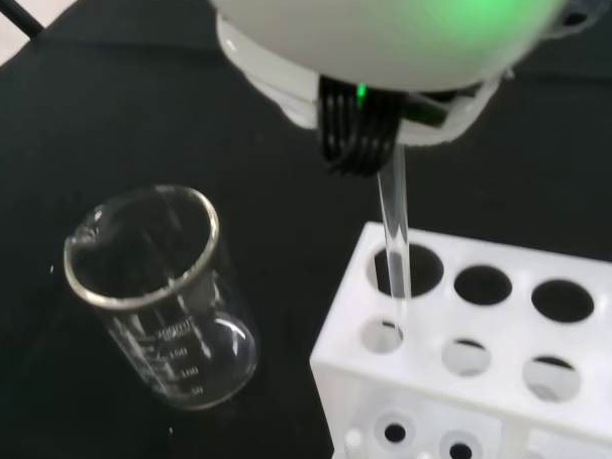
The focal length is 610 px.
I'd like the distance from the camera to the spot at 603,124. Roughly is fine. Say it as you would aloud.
Four hundred five millimetres.

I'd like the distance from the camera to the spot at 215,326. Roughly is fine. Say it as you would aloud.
Two hundred eighty-four millimetres.

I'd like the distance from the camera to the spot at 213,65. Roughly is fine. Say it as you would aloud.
Five hundred thirty-six millimetres.

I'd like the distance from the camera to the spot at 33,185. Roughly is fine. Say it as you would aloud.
Four hundred sixty-four millimetres.

